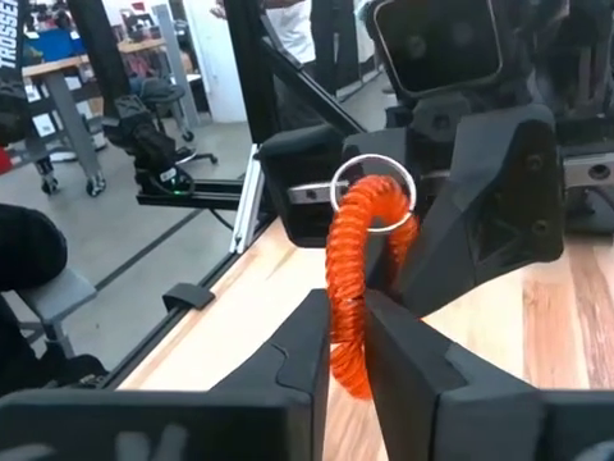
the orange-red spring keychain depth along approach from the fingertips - 0.022 metres
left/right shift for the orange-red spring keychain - right 0.009 metres
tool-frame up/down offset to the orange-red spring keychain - up 0.022 metres
